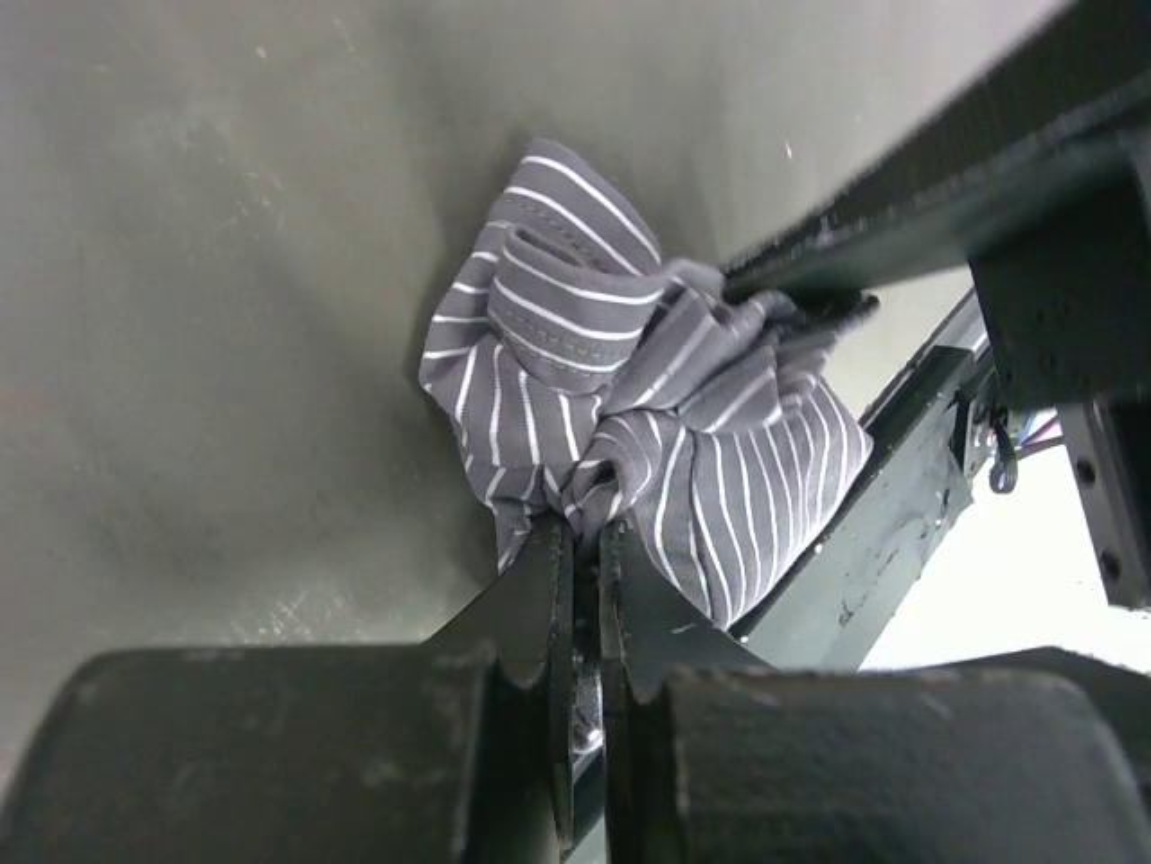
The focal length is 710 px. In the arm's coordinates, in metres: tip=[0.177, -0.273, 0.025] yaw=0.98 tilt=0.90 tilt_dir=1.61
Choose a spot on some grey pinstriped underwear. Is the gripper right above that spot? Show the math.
Grey pinstriped underwear: at (612, 398)
Where the gripper would land: (542, 500)
Offset right in the picture ≈ -0.003 m
Offset up in the picture ≈ 0.031 m
Picture right, in the arm's axes = (cos(yaw), sin(yaw)) = (cos(0.98), sin(0.98)) = (0.557, 0.830)
Picture up, in the arm's axes = (-sin(yaw), cos(yaw)) = (-0.830, 0.557)
Move = offset right × picture right + offset up × picture up = -0.003 × (0.557, 0.830) + 0.031 × (-0.830, 0.557) = (-0.027, 0.015) m
New position = tip + move = (0.177, -0.273) + (-0.027, 0.015) = (0.150, -0.258) m
Distance to move = √((-0.027)² + 0.015²) = 0.031 m
Lined up (within 0.02 m)? 0.031 ≥ 0.02, so no
